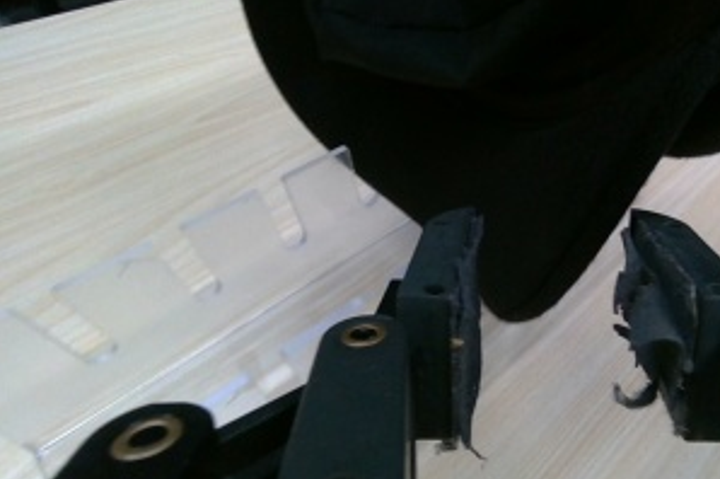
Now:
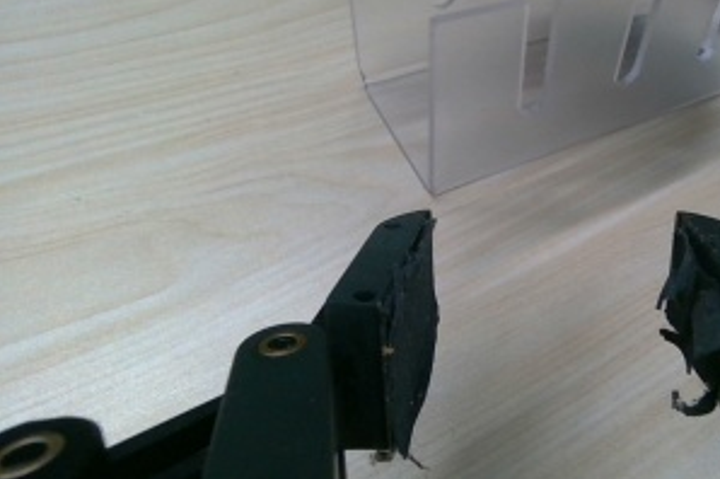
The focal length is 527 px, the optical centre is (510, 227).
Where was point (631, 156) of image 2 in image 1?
hidden
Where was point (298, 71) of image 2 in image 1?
out of view
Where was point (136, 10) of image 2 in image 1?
out of view
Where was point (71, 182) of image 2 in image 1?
out of view
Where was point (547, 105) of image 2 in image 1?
hidden
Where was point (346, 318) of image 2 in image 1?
on the gripper
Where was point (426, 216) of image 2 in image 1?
on the gripper
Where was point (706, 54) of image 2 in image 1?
hidden
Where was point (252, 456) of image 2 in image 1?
on the gripper
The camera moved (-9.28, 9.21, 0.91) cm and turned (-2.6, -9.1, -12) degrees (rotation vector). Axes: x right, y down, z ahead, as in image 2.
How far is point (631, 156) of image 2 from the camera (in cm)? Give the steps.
Same point in image 1: hidden, so can't triangulate
Depth ≈ 20.5 cm
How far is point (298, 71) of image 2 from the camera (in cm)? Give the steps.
Same point in image 1: out of view, so can't triangulate
Depth ≈ 21.1 cm
